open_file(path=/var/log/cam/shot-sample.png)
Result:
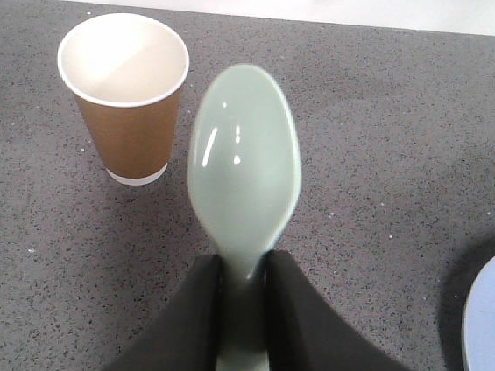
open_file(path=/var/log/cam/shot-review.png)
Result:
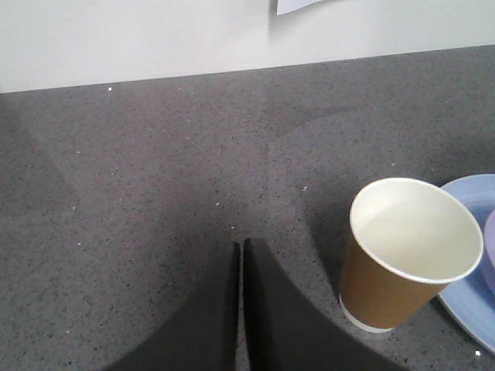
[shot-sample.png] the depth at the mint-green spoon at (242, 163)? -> ~0.124 m.
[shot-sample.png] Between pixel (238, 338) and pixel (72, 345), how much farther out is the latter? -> ~0.212 m.
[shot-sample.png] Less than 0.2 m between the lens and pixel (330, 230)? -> No.
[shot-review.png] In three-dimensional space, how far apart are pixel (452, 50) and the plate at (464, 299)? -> ~0.496 m.
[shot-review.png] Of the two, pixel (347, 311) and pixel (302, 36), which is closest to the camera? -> Pixel (347, 311).
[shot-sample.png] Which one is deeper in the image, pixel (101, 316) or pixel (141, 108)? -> Pixel (101, 316).
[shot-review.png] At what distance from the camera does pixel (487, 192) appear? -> ~0.431 m.
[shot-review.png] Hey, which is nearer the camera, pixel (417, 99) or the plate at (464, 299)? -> The plate at (464, 299).
